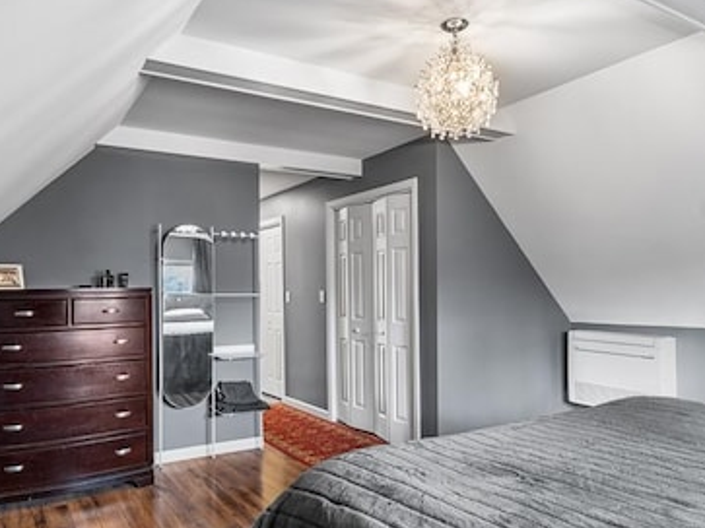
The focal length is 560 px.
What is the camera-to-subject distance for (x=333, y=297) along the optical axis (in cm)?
537

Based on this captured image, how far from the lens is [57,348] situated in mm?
3213

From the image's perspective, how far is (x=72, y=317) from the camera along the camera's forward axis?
10.7ft

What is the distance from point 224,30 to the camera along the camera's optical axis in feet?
8.78

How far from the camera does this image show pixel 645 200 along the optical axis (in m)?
3.58

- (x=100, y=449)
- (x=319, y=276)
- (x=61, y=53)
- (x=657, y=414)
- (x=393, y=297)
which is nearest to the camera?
(x=61, y=53)

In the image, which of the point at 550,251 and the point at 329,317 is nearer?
the point at 550,251

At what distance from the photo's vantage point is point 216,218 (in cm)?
432

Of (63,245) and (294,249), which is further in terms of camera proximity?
(294,249)

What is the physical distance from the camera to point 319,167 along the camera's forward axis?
15.7 feet

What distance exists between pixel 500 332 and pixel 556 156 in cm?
145

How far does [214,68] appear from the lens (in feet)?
9.16

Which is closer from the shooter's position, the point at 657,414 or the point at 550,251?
the point at 657,414

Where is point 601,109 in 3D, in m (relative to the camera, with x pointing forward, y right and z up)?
(3.31, 1.41, 0.87)

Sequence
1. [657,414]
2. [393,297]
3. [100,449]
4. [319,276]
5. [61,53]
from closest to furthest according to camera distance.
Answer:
[61,53] < [657,414] < [100,449] < [393,297] < [319,276]

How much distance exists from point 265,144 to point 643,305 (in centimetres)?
311

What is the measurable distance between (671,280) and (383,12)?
2.76 m

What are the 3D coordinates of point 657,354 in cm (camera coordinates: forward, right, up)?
(408, 218, -66)

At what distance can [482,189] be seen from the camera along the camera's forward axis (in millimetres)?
4437

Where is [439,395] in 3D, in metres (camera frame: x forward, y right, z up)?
(4.12, 0.64, -0.98)

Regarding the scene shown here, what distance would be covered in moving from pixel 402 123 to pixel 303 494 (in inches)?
108

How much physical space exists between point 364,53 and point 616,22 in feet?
3.85

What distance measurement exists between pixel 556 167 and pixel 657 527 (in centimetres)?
295
